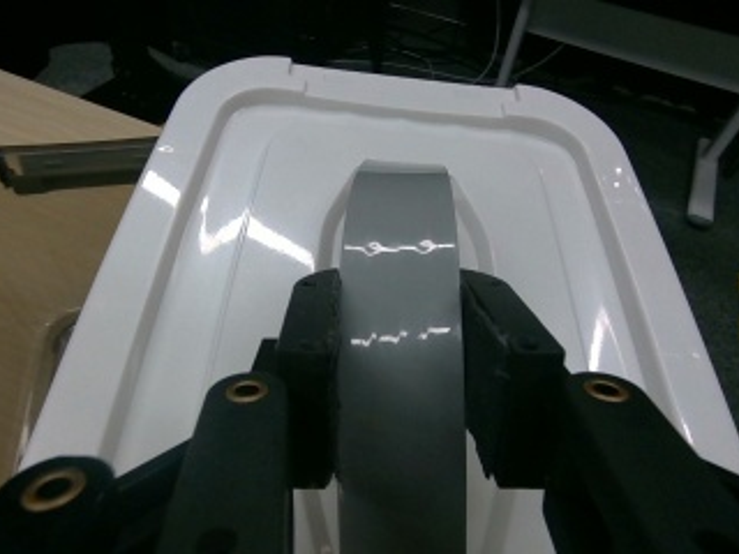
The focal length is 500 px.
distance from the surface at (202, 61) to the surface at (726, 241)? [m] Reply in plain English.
The distance separating the surface at (202, 61) and the surface at (726, 241) is roughly 1.87 m.
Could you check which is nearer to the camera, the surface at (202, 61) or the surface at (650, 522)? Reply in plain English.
Of the surface at (202, 61) and the surface at (650, 522), the one in front from the camera's view is the surface at (650, 522).
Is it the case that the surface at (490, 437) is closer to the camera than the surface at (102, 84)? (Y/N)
Y
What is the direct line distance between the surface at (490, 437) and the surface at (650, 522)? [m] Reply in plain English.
In the real scene, the surface at (490, 437) and the surface at (650, 522) are separated by 0.03 m, point to point.
